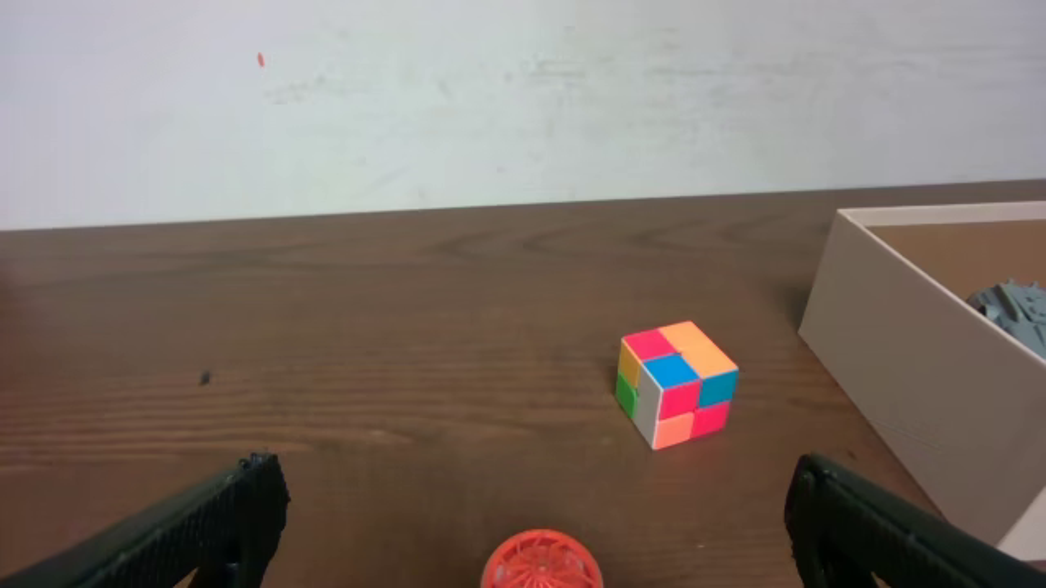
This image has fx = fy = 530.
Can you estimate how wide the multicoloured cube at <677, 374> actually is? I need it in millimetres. 73 mm, roughly.
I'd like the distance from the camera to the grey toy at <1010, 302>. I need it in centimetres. 30.8 cm, roughly.
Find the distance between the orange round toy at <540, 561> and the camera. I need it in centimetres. Its depth is about 22.9 cm.
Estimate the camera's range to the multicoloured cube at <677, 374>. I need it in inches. Close to 11.5 in.
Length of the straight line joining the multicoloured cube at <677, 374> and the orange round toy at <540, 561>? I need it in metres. It comes to 0.122 m.
